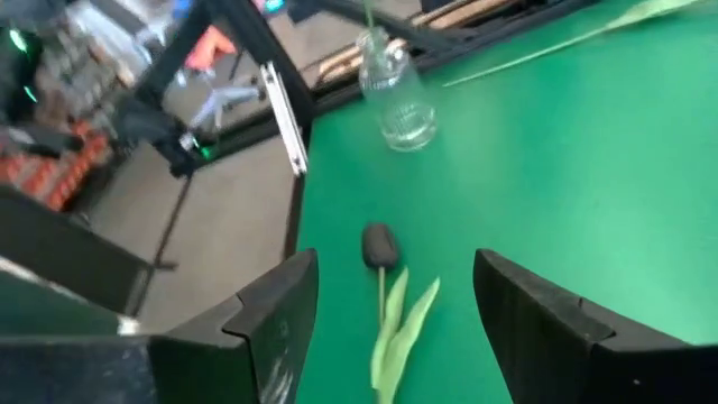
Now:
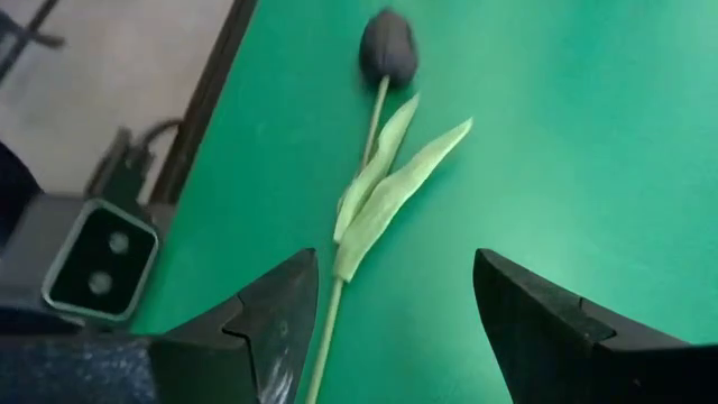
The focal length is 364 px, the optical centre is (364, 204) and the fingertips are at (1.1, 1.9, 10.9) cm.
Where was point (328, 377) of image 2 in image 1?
out of view
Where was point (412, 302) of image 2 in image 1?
out of view
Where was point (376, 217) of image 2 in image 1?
[395, 363]
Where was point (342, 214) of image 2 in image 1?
[373, 365]
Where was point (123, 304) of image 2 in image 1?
out of view
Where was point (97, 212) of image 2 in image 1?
out of view
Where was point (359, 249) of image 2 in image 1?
[390, 388]
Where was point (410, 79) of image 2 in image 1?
[397, 263]
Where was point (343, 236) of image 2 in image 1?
[378, 381]
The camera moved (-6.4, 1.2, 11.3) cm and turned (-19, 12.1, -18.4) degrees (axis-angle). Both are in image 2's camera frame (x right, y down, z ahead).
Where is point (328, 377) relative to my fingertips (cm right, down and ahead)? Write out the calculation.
Same point in image 1: out of view, so can't triangulate
Depth by eye ~ 15.5 cm
Right of the camera = (x - centre x) * depth / focal length = (328 - 364) * 15.5 / 364 = -1.5 cm
Down from the camera = (y - centre y) * depth / focal length = (377 - 204) * 15.5 / 364 = 7.4 cm
From the fingertips = (right, down, depth) - fingertips = (-1.5, 7.4, 15.5) - (1.1, 1.9, 10.9) = (-2.6, 5.5, 4.6) cm
Between the fingers? no
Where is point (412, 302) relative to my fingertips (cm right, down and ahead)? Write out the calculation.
Same point in image 1: out of view, so can't triangulate
Depth by eye ~ 16.5 cm
Right of the camera = (x - centre x) * depth / focal length = (412 - 364) * 16.5 / 364 = 2.2 cm
Down from the camera = (y - centre y) * depth / focal length = (302 - 204) * 16.5 / 364 = 4.4 cm
From the fingertips = (right, down, depth) - fingertips = (2.2, 4.4, 16.5) - (1.1, 1.9, 10.9) = (1.1, 2.5, 5.6) cm
Between the fingers? no
